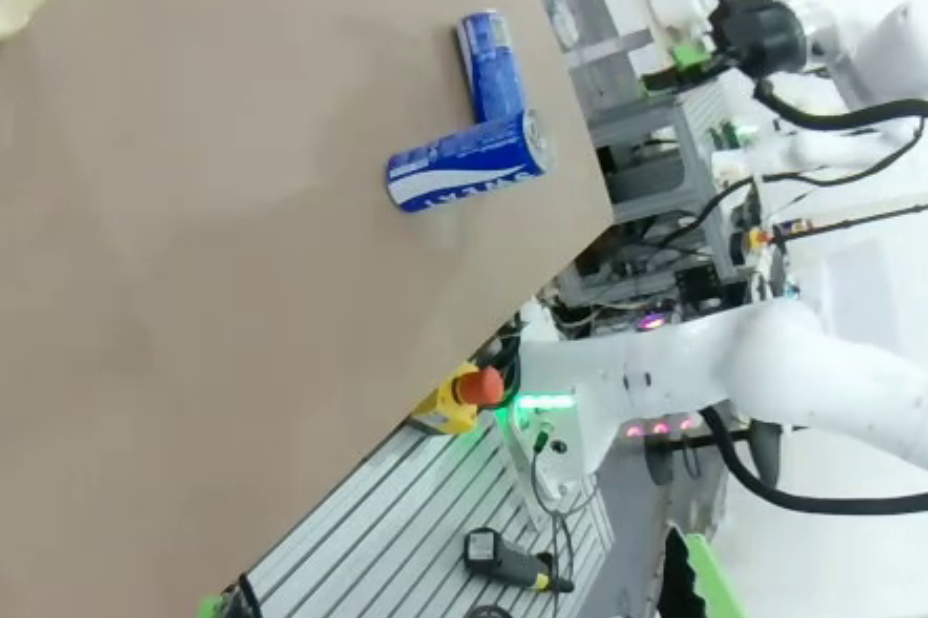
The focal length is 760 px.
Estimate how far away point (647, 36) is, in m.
2.420
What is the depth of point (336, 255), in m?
0.549
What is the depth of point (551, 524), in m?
1.052
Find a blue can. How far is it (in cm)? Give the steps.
Pixel: (490, 156)
Edges: (458, 135), (476, 193)
Apparent size = √((476 - 458)² + (193 - 135)²) = 61 px
Actual size ≈ 4.8 cm
Depth = focal length × actual size / apparent size = 760 × 4.8 / 61 = 59.8 cm
